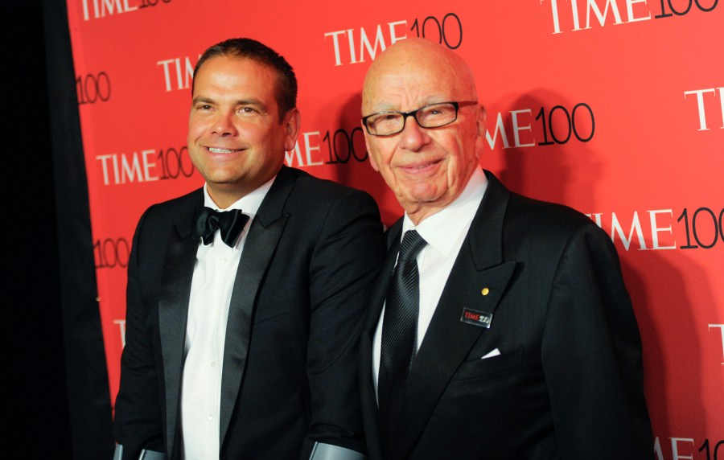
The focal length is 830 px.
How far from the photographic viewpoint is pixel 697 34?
2.08 meters

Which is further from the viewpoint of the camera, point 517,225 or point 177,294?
point 177,294

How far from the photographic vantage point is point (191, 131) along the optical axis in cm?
220

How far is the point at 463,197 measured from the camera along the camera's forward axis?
1880mm

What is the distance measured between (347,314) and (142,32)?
5.13 feet

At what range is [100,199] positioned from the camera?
10.5 ft

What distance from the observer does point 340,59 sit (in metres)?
2.63

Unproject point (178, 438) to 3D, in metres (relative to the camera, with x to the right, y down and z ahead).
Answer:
(-0.47, 0.54, 2.13)

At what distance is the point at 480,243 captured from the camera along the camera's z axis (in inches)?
69.7

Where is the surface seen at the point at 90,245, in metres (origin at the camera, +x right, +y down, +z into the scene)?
(-1.05, 0.06, 3.22)

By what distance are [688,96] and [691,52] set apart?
0.36ft

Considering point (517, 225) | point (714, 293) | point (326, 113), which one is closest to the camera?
point (517, 225)

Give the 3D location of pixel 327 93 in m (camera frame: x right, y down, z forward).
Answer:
(-0.11, -0.44, 2.68)

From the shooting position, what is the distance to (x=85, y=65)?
316cm

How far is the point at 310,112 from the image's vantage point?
107 inches

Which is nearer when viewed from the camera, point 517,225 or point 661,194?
point 517,225

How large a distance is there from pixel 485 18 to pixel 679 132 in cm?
63

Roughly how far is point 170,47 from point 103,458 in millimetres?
1596

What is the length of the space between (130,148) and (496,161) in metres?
1.43

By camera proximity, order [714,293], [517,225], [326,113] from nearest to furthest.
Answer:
[517,225], [714,293], [326,113]

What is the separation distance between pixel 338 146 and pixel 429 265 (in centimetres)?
93

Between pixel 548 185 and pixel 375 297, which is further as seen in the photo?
pixel 548 185

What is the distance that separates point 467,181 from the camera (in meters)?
1.88
